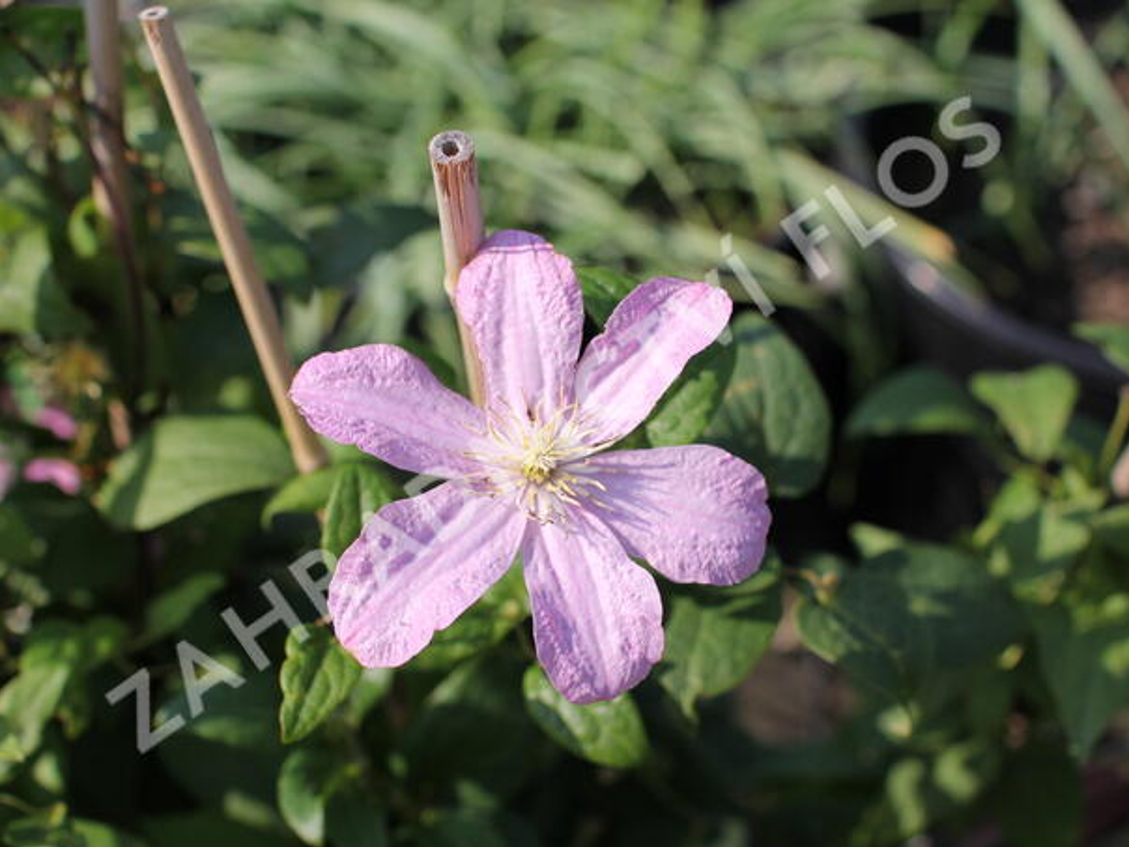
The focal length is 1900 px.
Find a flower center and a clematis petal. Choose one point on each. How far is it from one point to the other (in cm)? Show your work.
Flower center: at (539, 462), depth ≈ 46.7 cm
Clematis petal: at (389, 408), depth ≈ 45.2 cm
Difference in the image plane ≈ 3.8 cm
Depth difference = 46.7 - 45.2 = 1.5 cm
Distance = √(difference in the image plane² + depth difference²) = √(3.8² + 1.5²) = 4.1 cm
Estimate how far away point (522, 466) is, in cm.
47.0
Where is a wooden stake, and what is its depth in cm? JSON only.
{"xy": [458, 225], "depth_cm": 44.8}
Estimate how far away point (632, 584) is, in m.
0.456
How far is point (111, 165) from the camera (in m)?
0.548
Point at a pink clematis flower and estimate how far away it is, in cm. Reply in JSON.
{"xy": [537, 472], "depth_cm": 46.9}
